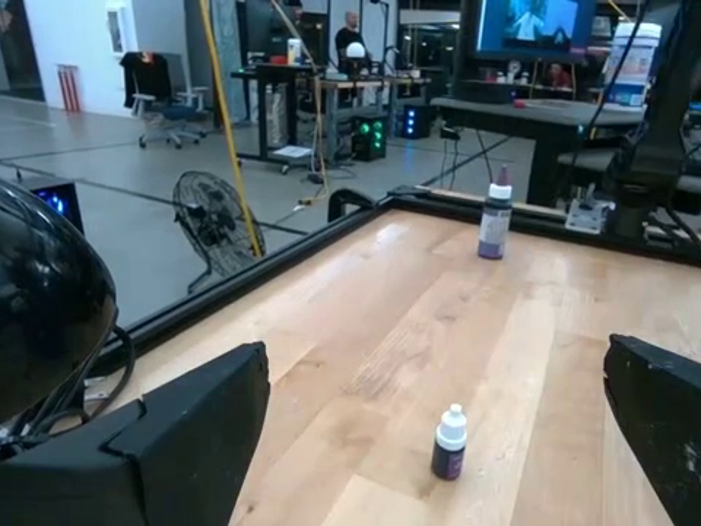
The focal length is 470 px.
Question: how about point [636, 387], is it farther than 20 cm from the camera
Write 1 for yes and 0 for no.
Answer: 0

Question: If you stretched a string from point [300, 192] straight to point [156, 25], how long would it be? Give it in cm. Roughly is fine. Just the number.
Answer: 251

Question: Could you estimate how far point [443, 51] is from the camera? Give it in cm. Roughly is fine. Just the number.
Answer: 432

